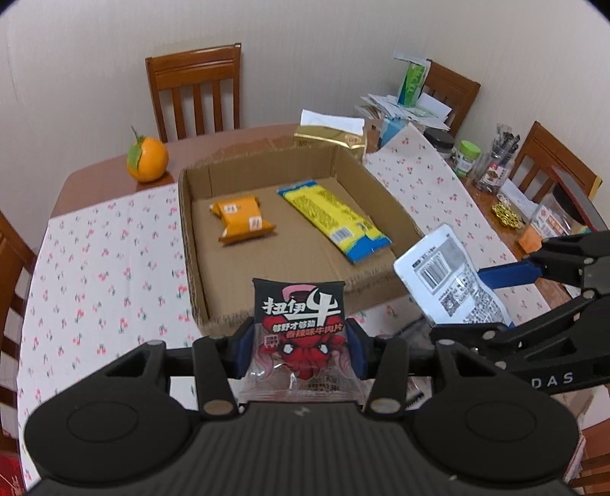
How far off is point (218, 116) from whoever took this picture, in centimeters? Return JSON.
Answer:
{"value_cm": 106.1}
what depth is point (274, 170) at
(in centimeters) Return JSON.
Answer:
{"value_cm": 42.5}
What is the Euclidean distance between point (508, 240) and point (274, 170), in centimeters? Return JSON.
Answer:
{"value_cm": 44.7}
